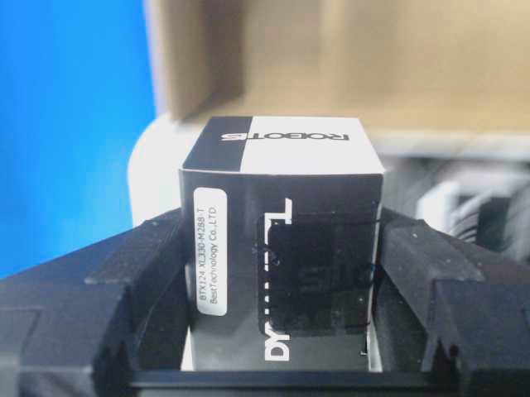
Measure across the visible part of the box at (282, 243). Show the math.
Real span ~ 4.5 cm
Opposite edges: (188, 242), (376, 244)
Span in pixels = sqrt((376 - 188)**2 + (244 - 242)**2) = 188 px
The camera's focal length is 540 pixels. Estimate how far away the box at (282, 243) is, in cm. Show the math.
Depth = focal length * real span / span in pixels = 540 * 4.5 / 188 = 12.9 cm
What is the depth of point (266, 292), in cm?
13.3
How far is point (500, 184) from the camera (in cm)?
25.7
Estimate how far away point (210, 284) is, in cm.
13.5
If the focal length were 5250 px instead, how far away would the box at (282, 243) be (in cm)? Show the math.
Depth = focal length * real span / span in pixels = 5250 * 4.5 / 188 = 125.7 cm
